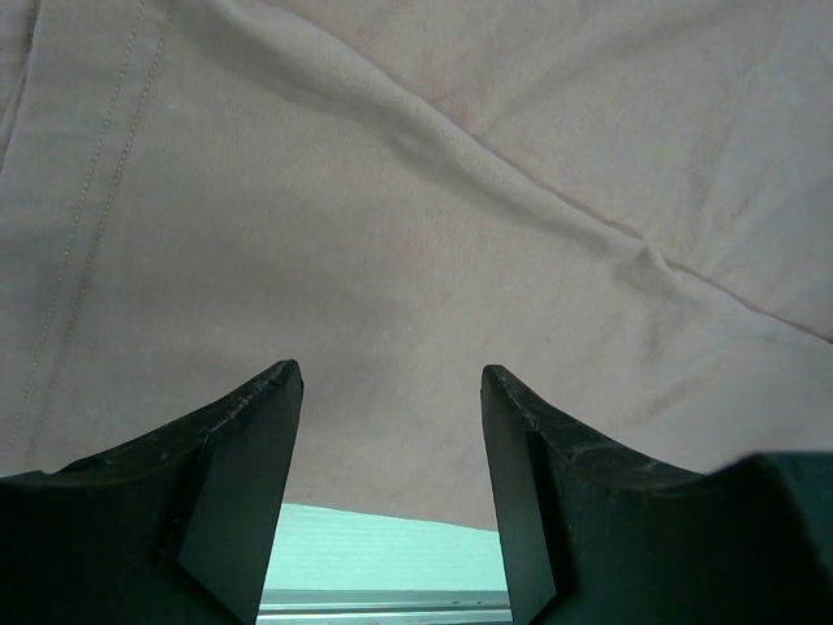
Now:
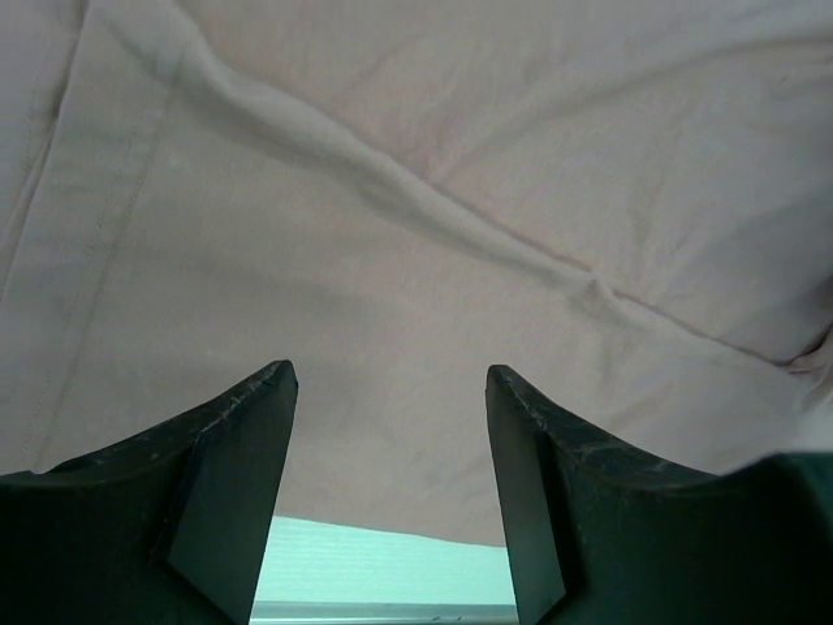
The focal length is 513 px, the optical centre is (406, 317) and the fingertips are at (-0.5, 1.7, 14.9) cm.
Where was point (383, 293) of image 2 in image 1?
[411, 263]
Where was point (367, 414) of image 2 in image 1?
[392, 397]
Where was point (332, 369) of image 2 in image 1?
[354, 348]
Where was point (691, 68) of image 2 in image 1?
[773, 0]
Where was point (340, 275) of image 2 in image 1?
[364, 242]
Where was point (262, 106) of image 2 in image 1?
[276, 35]
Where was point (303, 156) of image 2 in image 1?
[324, 98]
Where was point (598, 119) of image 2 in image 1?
[660, 60]
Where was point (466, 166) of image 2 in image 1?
[510, 114]
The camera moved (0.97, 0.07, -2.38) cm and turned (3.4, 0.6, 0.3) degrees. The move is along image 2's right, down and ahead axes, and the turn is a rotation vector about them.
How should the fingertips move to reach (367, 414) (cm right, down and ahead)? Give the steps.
In image 1: (392, 397)
Lens distortion: small
Corrected for the turn = (392, 397) rotated by (-3.4, -0.6, -0.3) degrees = (387, 429)
Shift in x = 387 - 367 = 20 px
Pixels from centre = 387 - 406 = -19 px
Depth = (focal length × move right - pixels from centre × move ahead) / shift = (513 × 0.97 - (-19) × (-2.38)) / 20 = (497.61 - 45.22) / 20 = 452.39 / 20 = 22.6 cm
Right of the camera = (x - centre x) × depth / focal length = (367 - 406) × 22.6 / 513 = -1.7 cm
Down from the camera = (y - centre y) × depth / focal length = (414 - 317) × 22.6 / 513 = 4.3 cm
From the fingertips = (right, down, depth) - fingertips = (-1.7, 4.3, 22.6) - (-0.5, 1.7, 14.9) = (-1.2, 2.6, 7.7) cm
Between the fingers? no
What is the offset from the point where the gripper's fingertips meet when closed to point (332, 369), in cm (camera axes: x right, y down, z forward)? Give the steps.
In image 1: (354, 348)
Lens distortion: small
Corrected for the turn = (354, 348) rotated by (-3.4, -0.6, -0.3) degrees = (349, 379)
Shift in x = 349 - 332 = 17 px
Pixels from centre = 349 - 406 = -57 px
Depth = (focal length × move right - pixels from centre × move ahead) / shift = (513 × 0.97 - (-57) × (-2.38)) / 17 = (497.61 - 135.66) / 17 = 361.95 / 17 = 21.3 cm
Right of the camera = (x - centre x) × depth / focal length = (332 - 406) × 21.3 / 513 = -3.1 cm
Down from the camera = (y - centre y) × depth / focal length = (369 - 317) × 21.3 / 513 = 2.2 cm
From the fingertips = (right, down, depth) - fingertips = (-3.1, 2.2, 21.3) - (-0.5, 1.7, 14.9) = (-2.6, 0.5, 6.4) cm
Between the fingers? no
